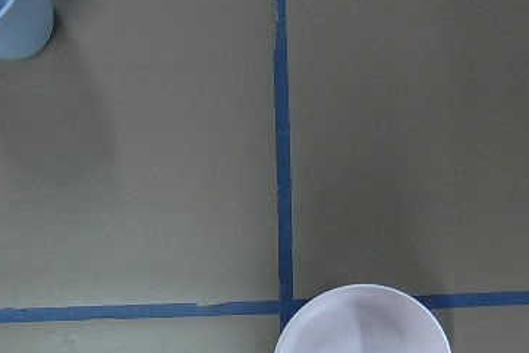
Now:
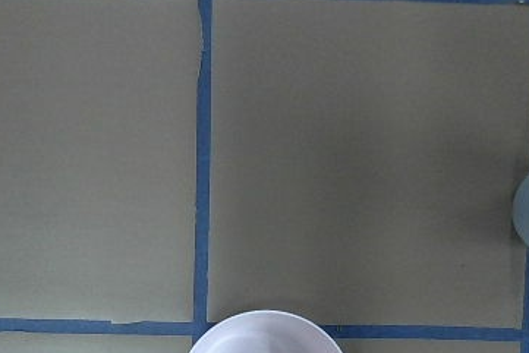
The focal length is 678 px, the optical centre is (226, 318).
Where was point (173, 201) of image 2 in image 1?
[254, 179]
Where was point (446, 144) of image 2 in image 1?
out of view
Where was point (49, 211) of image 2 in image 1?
[130, 196]
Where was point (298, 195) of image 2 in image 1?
[381, 165]
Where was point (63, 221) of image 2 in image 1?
[145, 206]
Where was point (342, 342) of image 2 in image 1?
[434, 312]
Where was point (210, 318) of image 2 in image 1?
[297, 295]
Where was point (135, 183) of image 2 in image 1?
[215, 163]
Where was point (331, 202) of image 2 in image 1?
[416, 170]
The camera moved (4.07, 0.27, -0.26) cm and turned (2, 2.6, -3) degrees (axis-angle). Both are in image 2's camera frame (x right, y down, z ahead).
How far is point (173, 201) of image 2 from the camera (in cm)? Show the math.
In image 1: (254, 179)
Lens distortion: small
Corrected for the turn = (254, 179) rotated by (-2, -2.6, 3) degrees = (230, 204)
Shift in x = 230 - 173 = 57 px
Pixels from centre = 230 - 226 = 4 px
Depth = (focal length * move right - pixels from centre * move ahead) / shift = (678 * 4.07 - 4 * (-0.26)) / 57 = (2759.46 - (-1.04)) / 57 = 2760.5 / 57 = 48.4 cm
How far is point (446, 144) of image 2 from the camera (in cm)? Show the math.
In image 1: out of view, so can't triangulate
Estimated depth ~ 48.9 cm
